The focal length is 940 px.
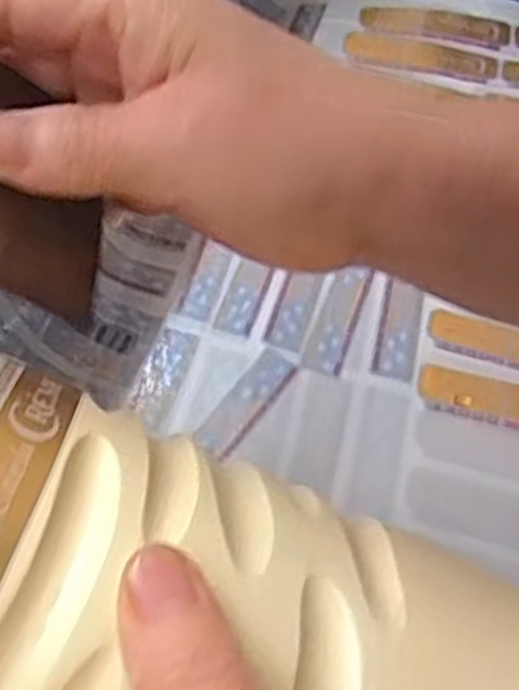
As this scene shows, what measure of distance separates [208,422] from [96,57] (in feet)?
0.701

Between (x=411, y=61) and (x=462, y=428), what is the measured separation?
24.9cm

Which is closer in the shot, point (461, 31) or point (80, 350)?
point (80, 350)

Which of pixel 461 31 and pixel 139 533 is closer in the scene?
pixel 139 533

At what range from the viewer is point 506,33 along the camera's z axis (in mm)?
586

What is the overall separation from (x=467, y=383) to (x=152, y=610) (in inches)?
10.39

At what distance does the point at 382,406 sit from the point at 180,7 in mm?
244

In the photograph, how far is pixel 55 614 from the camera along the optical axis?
21.0 centimetres

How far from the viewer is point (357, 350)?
1.459 feet

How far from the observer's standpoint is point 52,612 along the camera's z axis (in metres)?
0.211

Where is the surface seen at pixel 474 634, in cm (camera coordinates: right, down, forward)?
(5.1, 6.9, 25.0)

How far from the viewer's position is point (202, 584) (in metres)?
0.217

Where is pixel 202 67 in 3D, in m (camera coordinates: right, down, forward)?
(-0.014, -0.068, 0.223)

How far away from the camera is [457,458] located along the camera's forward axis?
42.1 centimetres

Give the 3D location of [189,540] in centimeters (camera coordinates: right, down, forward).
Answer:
(-1.7, 4.5, 22.6)

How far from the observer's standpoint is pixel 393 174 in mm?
234

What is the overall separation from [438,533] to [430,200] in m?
0.196

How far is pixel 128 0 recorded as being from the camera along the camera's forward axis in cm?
22.7

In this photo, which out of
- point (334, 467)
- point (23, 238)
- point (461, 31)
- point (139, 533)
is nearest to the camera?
point (139, 533)

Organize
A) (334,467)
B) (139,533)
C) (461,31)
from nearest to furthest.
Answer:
(139,533) → (334,467) → (461,31)

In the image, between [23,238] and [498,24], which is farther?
[498,24]

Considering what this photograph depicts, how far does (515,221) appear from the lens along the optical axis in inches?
10.25
